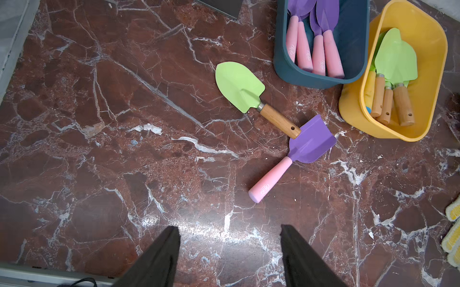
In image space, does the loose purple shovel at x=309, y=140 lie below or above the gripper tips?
above

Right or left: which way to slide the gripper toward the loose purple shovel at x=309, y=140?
right

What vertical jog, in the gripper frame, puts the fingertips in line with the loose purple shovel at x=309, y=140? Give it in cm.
5.4 centimetres down

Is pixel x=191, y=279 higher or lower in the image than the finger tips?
lower

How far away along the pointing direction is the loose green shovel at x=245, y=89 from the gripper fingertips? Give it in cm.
26.1 centimetres

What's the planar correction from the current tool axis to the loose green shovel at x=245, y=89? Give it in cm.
3.2 centimetres to the right, 3.4 centimetres up

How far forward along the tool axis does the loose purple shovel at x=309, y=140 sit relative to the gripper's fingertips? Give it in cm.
22.8 centimetres

